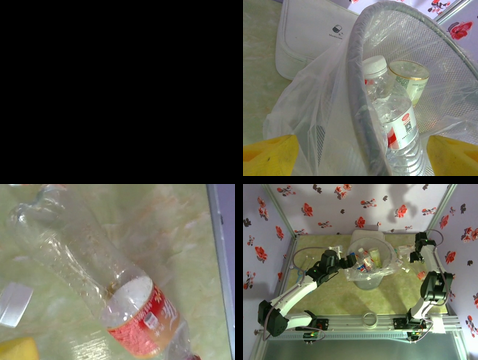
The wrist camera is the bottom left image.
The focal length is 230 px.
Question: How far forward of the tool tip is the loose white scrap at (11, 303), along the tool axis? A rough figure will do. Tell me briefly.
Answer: Around 71 millimeters forward.

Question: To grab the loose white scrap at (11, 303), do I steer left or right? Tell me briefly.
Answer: Looks like left.

